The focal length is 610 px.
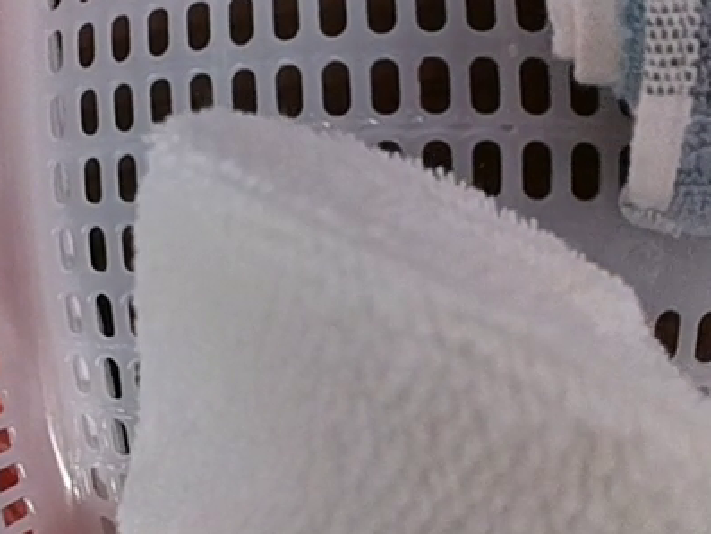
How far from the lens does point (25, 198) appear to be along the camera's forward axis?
0.14 m

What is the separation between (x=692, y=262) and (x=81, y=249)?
14.3cm

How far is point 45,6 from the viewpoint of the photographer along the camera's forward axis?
0.13m

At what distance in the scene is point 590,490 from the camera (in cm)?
5.0

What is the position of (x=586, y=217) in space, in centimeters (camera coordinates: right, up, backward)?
(4.7, 1.0, -11.8)

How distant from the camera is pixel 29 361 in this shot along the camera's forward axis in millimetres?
156

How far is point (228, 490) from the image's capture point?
0.206 ft

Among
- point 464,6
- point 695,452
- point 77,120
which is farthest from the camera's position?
point 77,120

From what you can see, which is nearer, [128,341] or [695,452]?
[695,452]

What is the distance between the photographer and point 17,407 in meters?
0.16

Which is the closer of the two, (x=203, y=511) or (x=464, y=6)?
(x=203, y=511)

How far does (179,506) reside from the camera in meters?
0.07

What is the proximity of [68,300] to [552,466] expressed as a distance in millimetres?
134

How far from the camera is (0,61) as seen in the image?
0.14 meters

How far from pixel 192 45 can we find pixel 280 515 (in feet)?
0.35

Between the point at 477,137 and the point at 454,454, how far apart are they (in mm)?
80

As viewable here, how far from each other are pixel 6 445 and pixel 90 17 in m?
0.13

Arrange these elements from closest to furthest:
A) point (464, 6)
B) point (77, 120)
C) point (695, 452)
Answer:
point (695, 452) → point (464, 6) → point (77, 120)

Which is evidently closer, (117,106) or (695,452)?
(695,452)

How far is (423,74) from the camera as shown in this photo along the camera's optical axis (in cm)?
11.9

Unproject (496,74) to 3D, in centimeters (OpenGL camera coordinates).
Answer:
(2.9, 3.9, -11.7)

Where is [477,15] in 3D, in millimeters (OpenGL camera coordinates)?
(26, 51, -115)

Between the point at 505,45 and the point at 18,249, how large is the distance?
0.13 metres
